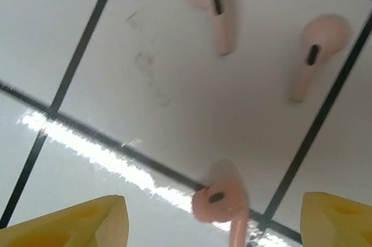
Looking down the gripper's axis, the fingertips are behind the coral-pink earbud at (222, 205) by 28 millimeters.
